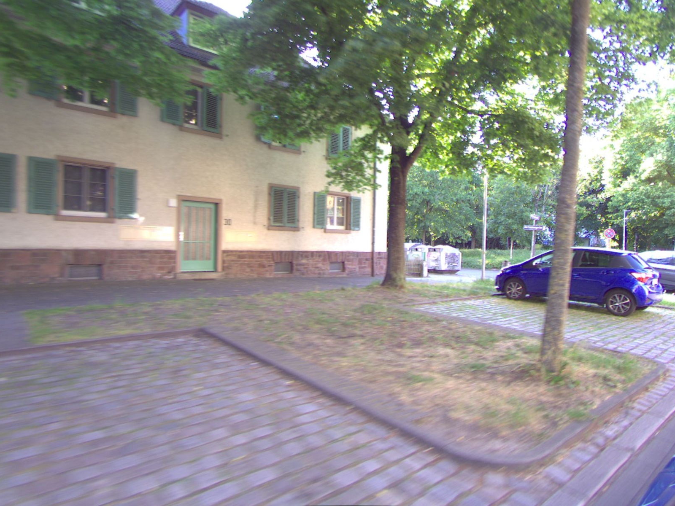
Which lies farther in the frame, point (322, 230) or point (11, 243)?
point (322, 230)

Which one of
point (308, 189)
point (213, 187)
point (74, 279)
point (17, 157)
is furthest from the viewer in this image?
point (308, 189)

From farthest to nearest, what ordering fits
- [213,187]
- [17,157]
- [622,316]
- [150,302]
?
[213,187] > [17,157] > [622,316] > [150,302]

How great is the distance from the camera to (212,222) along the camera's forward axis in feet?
45.0

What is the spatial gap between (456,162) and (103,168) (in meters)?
10.1

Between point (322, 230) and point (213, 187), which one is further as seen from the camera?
point (322, 230)

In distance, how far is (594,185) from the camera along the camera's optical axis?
1814 inches

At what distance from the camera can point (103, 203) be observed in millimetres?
11814

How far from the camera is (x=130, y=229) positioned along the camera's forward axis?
12009mm

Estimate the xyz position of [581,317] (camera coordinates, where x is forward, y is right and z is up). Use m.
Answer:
(8.67, 5.16, -1.31)

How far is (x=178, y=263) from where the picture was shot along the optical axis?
42.2 ft

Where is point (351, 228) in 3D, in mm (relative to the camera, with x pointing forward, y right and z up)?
(17243, 568, 981)

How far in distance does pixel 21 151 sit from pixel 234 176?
557 cm

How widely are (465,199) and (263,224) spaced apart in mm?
35987

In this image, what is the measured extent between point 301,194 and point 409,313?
8.77 meters

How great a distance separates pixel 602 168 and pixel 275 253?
3921 centimetres

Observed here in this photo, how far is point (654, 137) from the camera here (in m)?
35.1

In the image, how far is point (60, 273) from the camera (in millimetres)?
10940

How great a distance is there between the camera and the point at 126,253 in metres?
11.9

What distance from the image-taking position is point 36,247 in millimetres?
10654

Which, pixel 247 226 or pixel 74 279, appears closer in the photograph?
pixel 74 279

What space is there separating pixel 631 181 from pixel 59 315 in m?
41.0

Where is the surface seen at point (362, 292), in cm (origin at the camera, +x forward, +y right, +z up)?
(1084, 65, -97)
